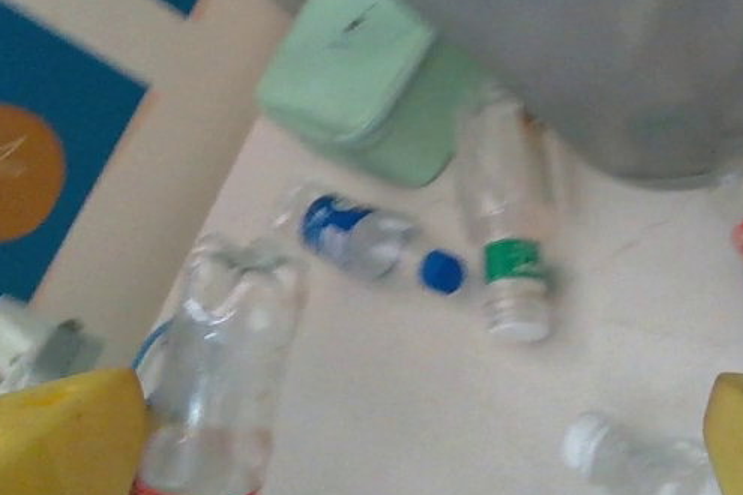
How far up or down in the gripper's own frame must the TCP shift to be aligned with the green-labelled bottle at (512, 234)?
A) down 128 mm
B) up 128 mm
A

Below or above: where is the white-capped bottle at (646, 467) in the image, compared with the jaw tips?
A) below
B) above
A

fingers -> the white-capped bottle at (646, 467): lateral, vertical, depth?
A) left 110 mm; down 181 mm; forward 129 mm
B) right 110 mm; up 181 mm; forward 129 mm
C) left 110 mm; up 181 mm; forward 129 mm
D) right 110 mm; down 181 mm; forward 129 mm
D

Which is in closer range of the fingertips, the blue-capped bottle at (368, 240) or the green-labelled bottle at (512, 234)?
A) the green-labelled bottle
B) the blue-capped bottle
A

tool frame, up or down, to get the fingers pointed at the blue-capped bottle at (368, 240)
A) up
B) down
B

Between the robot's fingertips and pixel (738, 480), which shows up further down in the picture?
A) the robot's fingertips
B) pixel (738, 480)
B

